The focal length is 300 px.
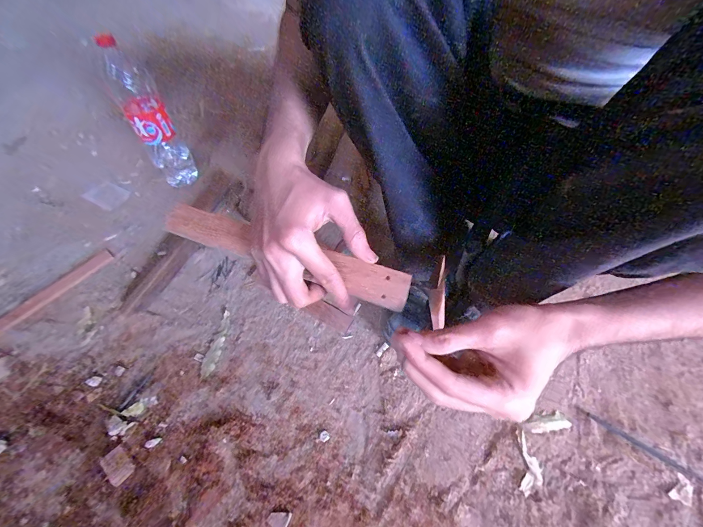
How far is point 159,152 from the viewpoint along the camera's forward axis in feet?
2.294

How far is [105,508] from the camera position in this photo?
41.5cm

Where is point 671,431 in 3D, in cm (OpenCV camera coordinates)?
(45.4, 23.8, 42.6)

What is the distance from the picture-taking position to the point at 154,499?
1.373ft

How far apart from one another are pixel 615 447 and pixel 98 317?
2.914 feet

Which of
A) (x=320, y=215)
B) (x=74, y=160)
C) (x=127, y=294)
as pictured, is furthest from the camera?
(x=74, y=160)

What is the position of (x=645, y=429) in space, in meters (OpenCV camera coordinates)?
(0.416, 0.236, 0.426)

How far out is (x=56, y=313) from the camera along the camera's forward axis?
1.988 ft

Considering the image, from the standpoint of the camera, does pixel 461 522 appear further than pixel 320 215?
Yes

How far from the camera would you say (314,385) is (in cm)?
49.2

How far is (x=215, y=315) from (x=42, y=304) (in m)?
0.359

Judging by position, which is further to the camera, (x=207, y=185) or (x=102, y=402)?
(x=207, y=185)

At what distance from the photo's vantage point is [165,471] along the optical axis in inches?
17.25

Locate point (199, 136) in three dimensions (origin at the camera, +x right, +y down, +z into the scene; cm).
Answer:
(-41.0, -34.3, 80.8)

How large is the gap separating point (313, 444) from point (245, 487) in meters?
0.109

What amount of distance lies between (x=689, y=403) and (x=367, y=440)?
477 mm

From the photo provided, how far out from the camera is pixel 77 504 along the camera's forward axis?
42.1cm

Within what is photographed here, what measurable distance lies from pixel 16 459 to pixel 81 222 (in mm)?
832

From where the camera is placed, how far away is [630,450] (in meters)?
0.410

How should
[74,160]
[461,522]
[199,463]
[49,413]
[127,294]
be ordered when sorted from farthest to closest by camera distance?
1. [74,160]
2. [127,294]
3. [49,413]
4. [199,463]
5. [461,522]

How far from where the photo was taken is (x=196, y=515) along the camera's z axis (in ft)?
1.353

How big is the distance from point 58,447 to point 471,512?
613 mm

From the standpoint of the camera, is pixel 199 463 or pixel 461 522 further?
pixel 199 463
